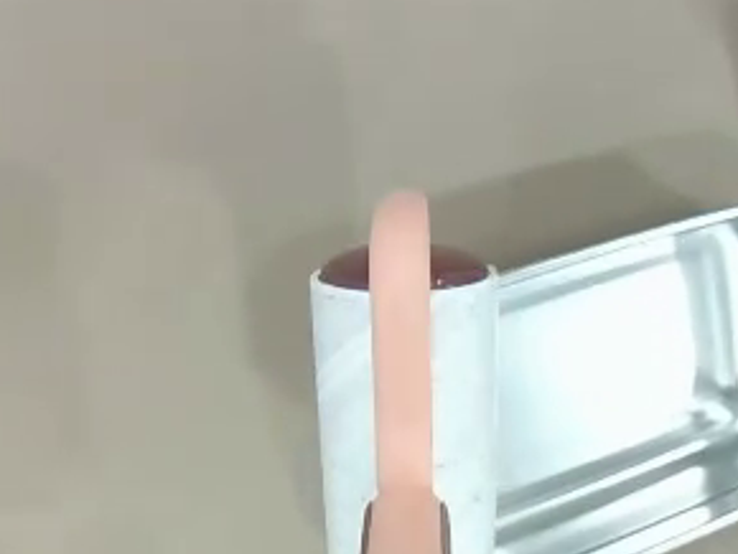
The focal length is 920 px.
**Of the two, point column 637, row 128 and point column 85, row 204, which is closest to the camera?**
Point column 85, row 204

**Along the viewing direction, how far away is point column 146, row 522 in cm?**
34.2 centimetres

**What is the depth value of point column 500, row 6 in cm?**
36.3 centimetres

